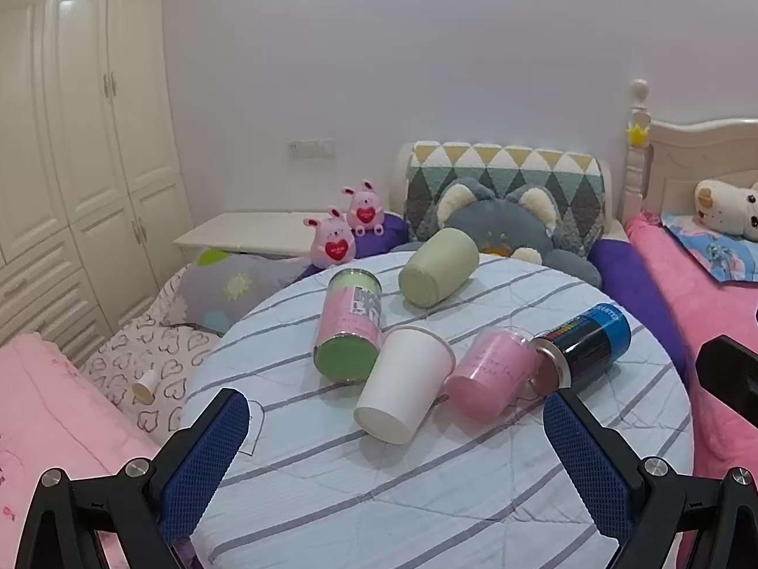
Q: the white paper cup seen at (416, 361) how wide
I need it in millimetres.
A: It's about 57 millimetres across.
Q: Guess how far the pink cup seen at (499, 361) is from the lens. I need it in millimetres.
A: I'd say 288 millimetres.
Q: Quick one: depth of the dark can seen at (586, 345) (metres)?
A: It's roughly 0.290 metres from the lens.
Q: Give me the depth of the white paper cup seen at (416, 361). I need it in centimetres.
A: The camera is 29.4 centimetres from the white paper cup seen at (416, 361).
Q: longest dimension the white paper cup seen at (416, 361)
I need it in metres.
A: About 0.102 metres.
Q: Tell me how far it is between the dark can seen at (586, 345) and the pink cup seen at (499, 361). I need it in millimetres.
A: Just about 88 millimetres.
